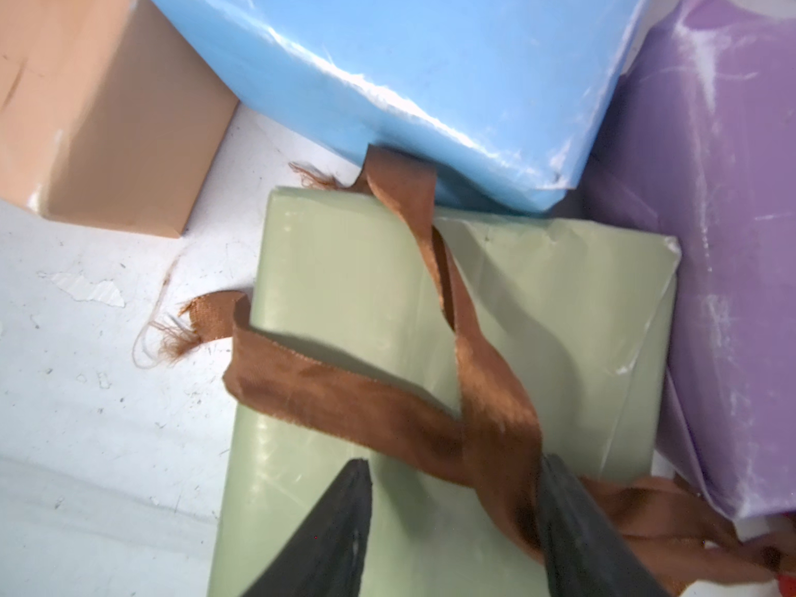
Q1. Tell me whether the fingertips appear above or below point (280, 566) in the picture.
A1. The fingertips appear above point (280, 566) in the picture.

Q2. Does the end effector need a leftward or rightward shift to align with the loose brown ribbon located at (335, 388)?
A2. Easy: left.

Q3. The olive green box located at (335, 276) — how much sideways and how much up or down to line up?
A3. 3.5 centimeters left and 4.2 centimeters up should do it.

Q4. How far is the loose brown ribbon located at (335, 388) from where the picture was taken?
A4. It's roughly 10.0 centimeters from the lens.

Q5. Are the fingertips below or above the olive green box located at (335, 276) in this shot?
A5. In the shot, the fingertips are below the olive green box located at (335, 276).

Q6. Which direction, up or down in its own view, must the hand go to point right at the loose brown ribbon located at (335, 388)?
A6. Shift up, then it points at the loose brown ribbon located at (335, 388).

